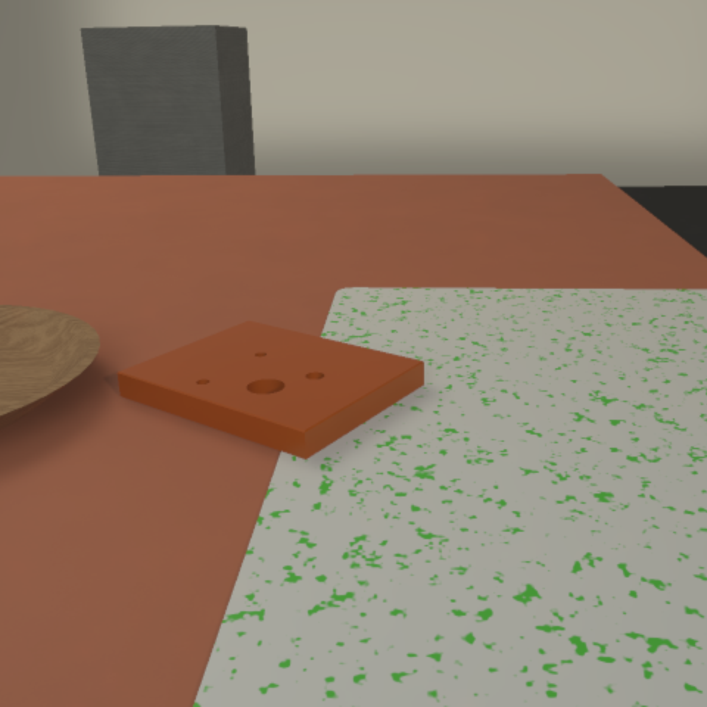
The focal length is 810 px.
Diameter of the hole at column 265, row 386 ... 13 mm
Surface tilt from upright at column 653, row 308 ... 90°
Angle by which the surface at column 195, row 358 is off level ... 0°
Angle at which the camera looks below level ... 21°
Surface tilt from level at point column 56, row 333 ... 37°
